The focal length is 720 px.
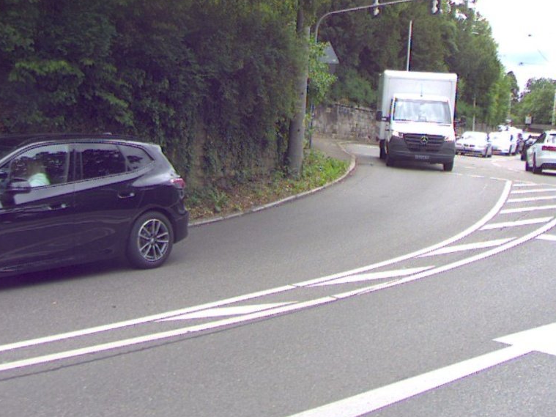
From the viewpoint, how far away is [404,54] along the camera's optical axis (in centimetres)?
5600

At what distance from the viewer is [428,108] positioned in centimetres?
2429

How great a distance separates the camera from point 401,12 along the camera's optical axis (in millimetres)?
55989

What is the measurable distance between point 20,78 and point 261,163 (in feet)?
24.3

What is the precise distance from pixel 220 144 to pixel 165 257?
243 inches

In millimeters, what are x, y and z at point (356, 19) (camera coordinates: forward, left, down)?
(42008, -4449, -10481)

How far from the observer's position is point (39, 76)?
10049mm

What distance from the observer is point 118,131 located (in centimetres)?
1195

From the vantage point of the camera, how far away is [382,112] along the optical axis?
2437cm

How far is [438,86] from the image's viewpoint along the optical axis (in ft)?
82.8

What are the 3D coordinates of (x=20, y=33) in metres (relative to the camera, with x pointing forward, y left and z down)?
(9.28, 3.51, -2.28)

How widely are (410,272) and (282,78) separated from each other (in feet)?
26.7

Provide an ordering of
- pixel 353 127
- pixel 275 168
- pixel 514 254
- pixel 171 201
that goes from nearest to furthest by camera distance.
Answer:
pixel 171 201 < pixel 514 254 < pixel 275 168 < pixel 353 127

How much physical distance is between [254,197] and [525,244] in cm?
548

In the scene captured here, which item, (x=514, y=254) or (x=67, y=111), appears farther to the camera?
(x=67, y=111)

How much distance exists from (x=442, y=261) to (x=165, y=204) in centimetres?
327

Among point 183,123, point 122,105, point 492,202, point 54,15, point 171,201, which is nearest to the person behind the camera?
point 171,201

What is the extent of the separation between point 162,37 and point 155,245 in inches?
182

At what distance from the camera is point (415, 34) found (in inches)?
2241

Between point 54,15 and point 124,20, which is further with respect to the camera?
point 124,20

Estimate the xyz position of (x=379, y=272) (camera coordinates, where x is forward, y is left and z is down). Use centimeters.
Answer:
(823, -107, 65)

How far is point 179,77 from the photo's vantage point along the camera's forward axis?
12028 mm

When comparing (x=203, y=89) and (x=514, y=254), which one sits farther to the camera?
(x=203, y=89)
